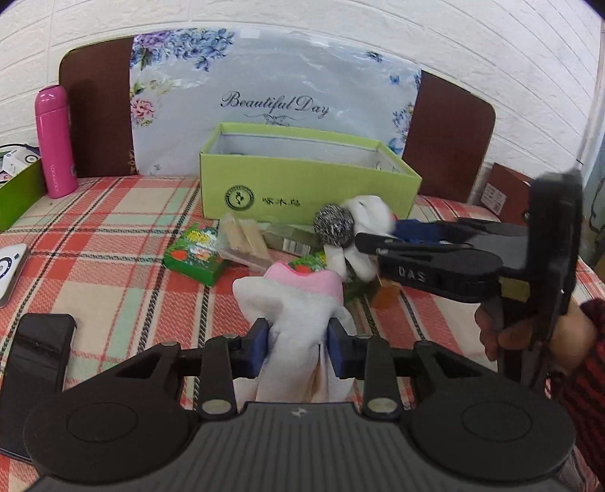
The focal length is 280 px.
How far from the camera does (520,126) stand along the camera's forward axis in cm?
46.5

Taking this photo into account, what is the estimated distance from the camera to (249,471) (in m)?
0.040

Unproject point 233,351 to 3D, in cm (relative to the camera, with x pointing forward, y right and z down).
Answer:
(9.9, -2.4, 3.5)

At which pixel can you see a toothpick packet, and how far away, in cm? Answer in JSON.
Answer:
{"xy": [244, 238], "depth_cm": 28.4}

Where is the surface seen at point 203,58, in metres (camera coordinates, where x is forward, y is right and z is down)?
(0.331, -0.143, -0.300)

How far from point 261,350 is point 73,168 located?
49.3cm

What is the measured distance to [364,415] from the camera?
5.8cm

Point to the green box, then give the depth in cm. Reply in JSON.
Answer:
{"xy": [303, 186], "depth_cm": 32.7}

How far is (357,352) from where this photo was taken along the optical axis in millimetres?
100

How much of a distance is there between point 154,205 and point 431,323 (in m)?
0.377

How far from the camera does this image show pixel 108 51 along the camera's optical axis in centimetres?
28.6

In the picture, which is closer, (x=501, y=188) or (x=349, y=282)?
(x=349, y=282)

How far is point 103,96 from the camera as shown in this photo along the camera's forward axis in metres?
0.330

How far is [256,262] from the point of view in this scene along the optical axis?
27.2 centimetres

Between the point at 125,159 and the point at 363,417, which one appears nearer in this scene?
the point at 363,417

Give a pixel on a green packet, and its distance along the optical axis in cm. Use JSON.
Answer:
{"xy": [195, 257], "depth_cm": 26.1}

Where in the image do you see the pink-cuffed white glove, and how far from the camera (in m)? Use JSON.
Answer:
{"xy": [299, 303], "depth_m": 0.143}

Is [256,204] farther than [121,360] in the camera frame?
Yes

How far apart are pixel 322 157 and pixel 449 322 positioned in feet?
1.077

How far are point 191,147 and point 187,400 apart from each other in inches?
15.43

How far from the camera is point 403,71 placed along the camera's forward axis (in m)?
0.377
